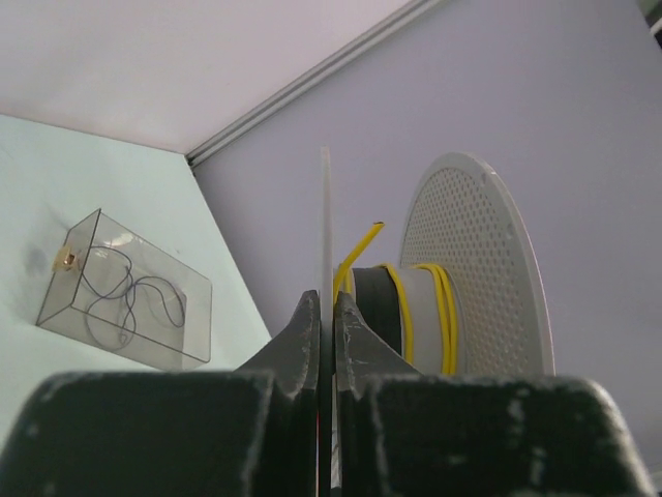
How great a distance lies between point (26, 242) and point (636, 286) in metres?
1.005

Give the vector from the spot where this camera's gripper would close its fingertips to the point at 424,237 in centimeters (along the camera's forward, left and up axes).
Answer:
(6.9, -5.0, 2.5)

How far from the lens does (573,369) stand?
80.6 cm

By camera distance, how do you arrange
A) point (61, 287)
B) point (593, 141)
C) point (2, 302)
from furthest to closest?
point (593, 141)
point (61, 287)
point (2, 302)

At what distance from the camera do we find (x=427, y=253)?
0.696ft

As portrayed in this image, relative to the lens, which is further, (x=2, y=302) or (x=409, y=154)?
(x=409, y=154)

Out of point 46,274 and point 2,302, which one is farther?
point 46,274

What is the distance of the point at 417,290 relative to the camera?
18.1 centimetres

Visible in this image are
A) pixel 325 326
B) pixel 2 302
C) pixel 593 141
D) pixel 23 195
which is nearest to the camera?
pixel 325 326

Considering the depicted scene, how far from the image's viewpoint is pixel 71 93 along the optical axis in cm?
60.4

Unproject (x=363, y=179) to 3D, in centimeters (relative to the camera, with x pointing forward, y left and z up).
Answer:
(90.0, -6.4, 16.0)

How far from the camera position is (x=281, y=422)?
4.5 cm

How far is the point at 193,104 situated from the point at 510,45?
2.092ft

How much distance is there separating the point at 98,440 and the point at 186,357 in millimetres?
618

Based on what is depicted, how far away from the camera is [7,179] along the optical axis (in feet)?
1.718

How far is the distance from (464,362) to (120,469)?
159mm

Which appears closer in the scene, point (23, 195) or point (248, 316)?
point (23, 195)

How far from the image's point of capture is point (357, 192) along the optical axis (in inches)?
35.68

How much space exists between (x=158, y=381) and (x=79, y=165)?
74.1cm

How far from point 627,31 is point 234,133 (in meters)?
0.820

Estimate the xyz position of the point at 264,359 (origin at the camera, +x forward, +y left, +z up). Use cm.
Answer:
(8.5, 1.5, -2.3)

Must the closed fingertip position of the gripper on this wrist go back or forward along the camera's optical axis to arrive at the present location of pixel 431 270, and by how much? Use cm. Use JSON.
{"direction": "forward", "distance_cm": 3.9}

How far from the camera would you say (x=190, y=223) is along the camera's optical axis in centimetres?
84.7

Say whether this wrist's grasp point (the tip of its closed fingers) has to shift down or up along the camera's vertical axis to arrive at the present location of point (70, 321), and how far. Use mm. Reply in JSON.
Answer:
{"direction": "down", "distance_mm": 67}

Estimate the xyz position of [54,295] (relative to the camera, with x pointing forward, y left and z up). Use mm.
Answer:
(487, 342, -54)

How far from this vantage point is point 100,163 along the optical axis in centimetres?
69.0

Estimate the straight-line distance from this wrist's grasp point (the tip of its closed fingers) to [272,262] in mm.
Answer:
842
